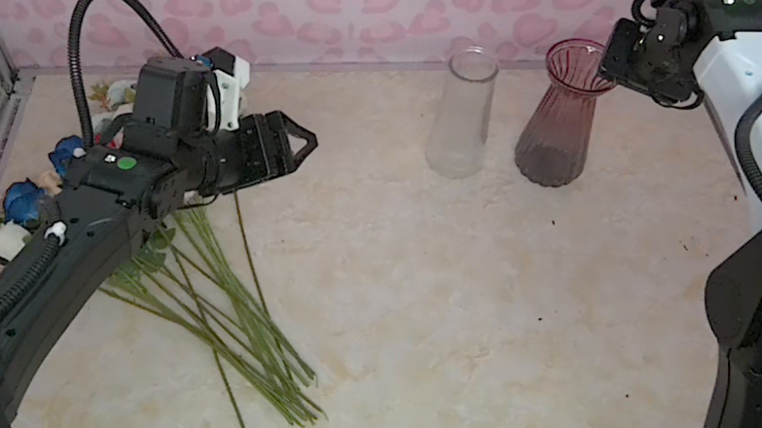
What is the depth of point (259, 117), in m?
0.72
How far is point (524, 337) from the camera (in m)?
0.93
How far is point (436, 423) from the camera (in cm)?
86.4
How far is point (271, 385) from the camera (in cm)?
88.6
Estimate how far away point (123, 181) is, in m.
0.58
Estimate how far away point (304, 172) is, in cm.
109.7
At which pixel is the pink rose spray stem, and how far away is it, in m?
(185, 276), 0.967 m
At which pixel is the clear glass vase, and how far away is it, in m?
(455, 144), 1.091 m
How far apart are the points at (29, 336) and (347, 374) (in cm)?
50.5
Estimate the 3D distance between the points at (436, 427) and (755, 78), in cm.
52.3
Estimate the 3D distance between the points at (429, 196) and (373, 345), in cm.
24.5
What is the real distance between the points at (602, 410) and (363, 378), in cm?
28.9
